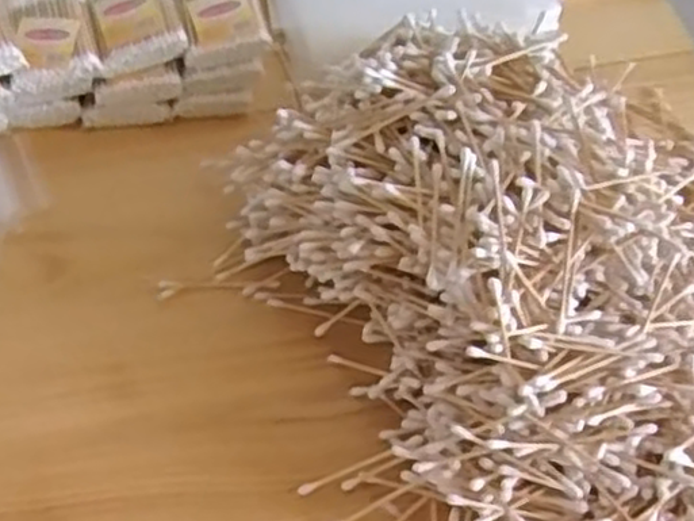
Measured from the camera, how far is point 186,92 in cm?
60.2

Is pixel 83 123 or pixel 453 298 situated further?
pixel 83 123

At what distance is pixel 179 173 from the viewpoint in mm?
584

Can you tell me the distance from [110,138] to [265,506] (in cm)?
26.6

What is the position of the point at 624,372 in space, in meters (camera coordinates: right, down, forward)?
(0.132, 0.054, 0.452)

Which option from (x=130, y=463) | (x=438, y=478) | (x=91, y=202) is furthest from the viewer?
(x=91, y=202)

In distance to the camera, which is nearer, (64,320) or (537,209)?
(537,209)

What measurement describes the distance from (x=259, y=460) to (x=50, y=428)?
116 mm

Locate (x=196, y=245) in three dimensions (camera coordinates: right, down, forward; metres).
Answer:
(-0.092, -0.009, 0.556)

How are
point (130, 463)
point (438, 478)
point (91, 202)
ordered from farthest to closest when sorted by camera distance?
1. point (91, 202)
2. point (130, 463)
3. point (438, 478)

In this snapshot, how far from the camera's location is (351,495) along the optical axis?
0.484 meters

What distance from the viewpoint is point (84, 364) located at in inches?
20.24

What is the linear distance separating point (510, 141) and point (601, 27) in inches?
10.83

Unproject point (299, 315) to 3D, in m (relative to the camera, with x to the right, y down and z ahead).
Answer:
(-0.028, 0.033, 0.542)

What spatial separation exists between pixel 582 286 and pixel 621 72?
0.266 m

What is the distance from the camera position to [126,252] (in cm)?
55.4

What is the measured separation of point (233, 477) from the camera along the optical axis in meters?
0.492

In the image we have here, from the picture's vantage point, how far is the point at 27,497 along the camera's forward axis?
1.550 feet

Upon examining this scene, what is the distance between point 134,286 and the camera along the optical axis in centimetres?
54.3

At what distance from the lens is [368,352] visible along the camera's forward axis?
1.741 ft

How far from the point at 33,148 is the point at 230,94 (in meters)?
0.135

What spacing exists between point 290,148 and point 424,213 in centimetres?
10.2
